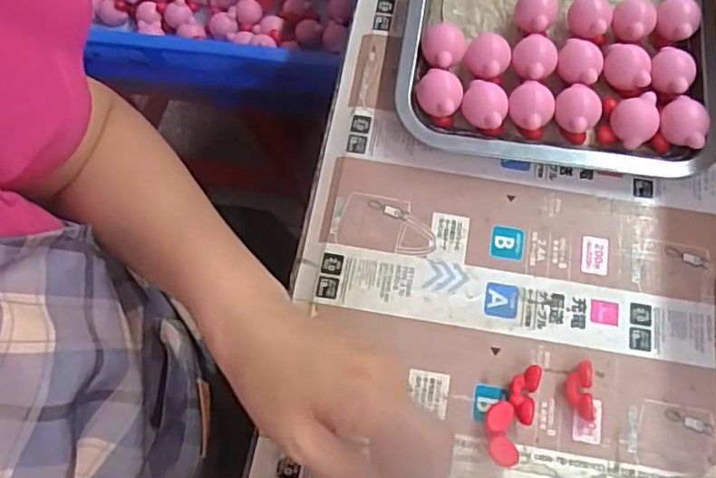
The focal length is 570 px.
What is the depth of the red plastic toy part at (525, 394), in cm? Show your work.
Opposite edges: (534, 364), (522, 425)
Physical size ~ 3.6 cm
Apparent size = sqrt((534 - 522)**2 + (425 - 364)**2) = 62 px
Distance = focal length * physical size / apparent size = 570 * 3.6 / 62 = 33.1 cm
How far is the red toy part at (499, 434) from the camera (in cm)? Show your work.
Opposite edges: (498, 400), (505, 468)
Physical size ~ 3.8 cm
Apparent size = sqrt((505 - 498)**2 + (468 - 400)**2) = 68 px
Distance = focal length * physical size / apparent size = 570 * 3.8 / 68 = 31.9 cm
